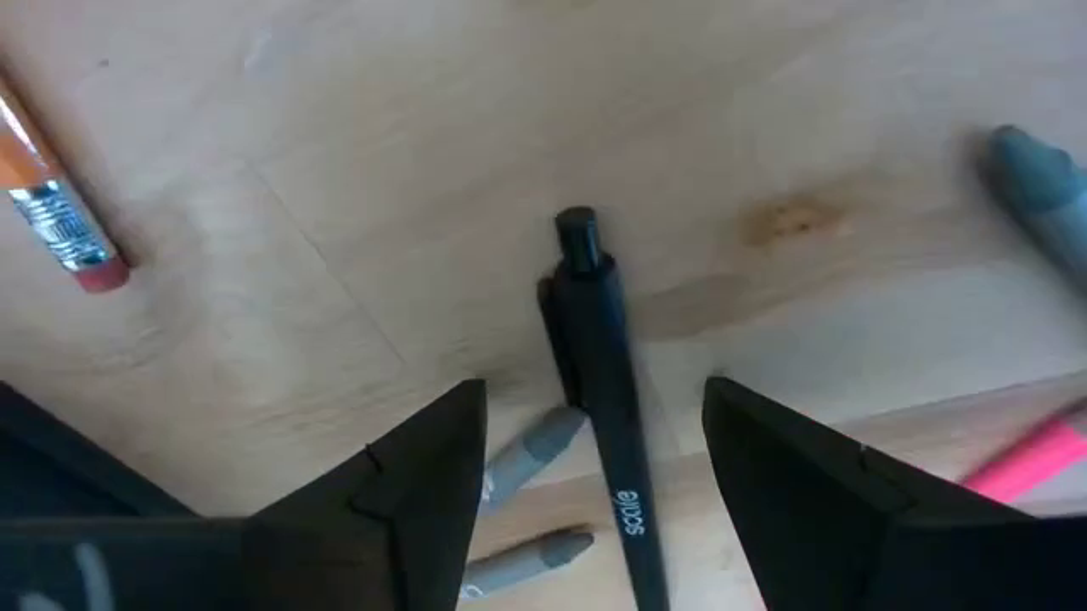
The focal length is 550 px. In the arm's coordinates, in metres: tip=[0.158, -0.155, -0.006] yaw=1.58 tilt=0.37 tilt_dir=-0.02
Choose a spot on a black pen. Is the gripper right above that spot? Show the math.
Black pen: at (607, 408)
Going straight down, the gripper lands at: (598, 406)
Offset right in the picture ≈ 0.001 m
Offset up in the picture ≈ 0.002 m
Picture right, in the arm's axes = (cos(yaw), sin(yaw)) = (cos(1.58), sin(1.58)) = (-0.009, 1.000)
Picture up, in the arm's axes = (-sin(yaw), cos(yaw)) = (-1.000, -0.009)
Move = offset right × picture right + offset up × picture up = 0.001 × (-0.009, 1.000) + 0.002 × (-1.000, -0.009) = (-0.002, 0.001) m
Goal = tip + move = (0.158, -0.155) + (-0.002, 0.001) = (0.156, -0.154) m
Length of the move = √((-0.002)² + 0.001²) = 0.002 m
Lined up (within 0.02 m)? 0.002 < 0.02, so yes
